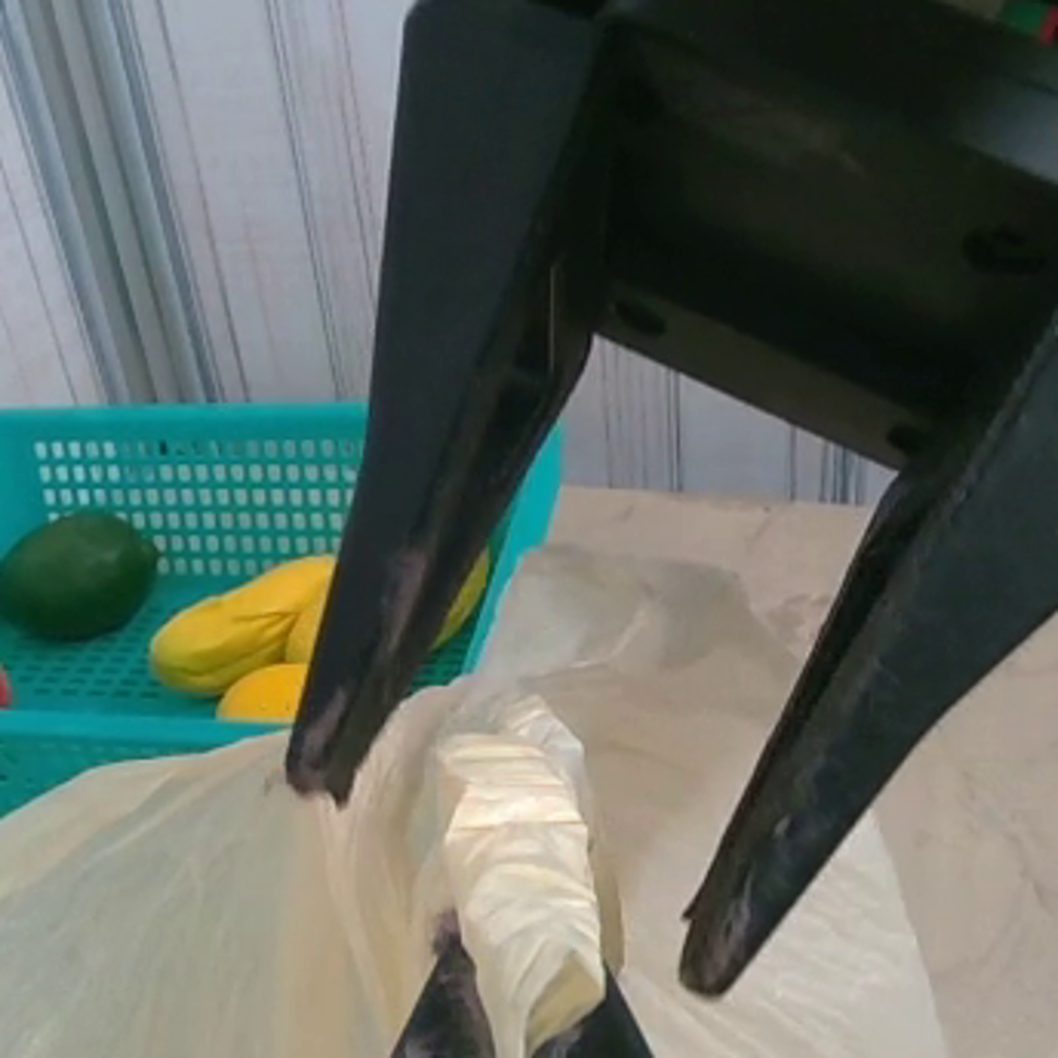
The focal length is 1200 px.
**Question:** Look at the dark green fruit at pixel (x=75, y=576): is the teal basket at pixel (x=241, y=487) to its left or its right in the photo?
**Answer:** right

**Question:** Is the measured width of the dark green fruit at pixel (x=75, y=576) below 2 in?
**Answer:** no

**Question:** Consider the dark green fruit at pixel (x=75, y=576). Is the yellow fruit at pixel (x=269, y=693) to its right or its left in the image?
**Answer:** right

